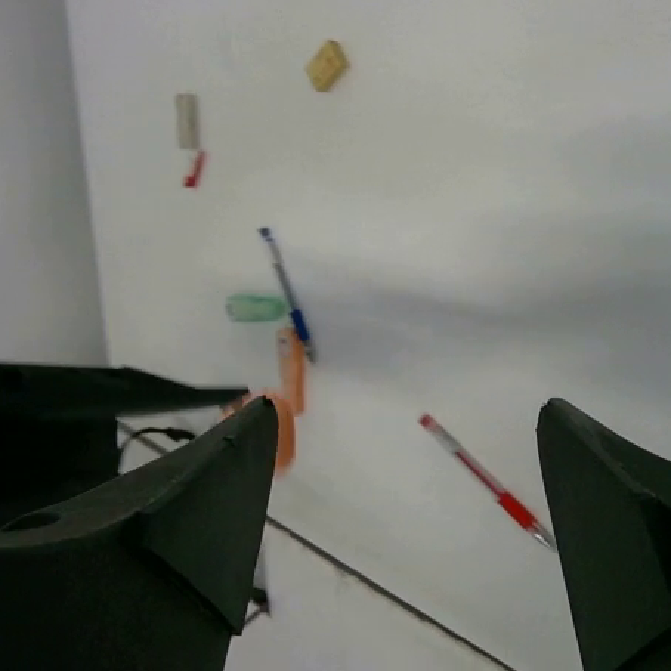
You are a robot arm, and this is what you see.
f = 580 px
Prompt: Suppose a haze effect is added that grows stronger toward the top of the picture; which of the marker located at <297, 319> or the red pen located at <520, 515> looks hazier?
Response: the marker

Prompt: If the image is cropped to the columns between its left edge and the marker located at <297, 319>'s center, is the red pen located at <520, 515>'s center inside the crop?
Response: no

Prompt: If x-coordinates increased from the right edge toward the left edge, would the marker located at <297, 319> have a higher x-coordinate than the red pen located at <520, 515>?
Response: yes

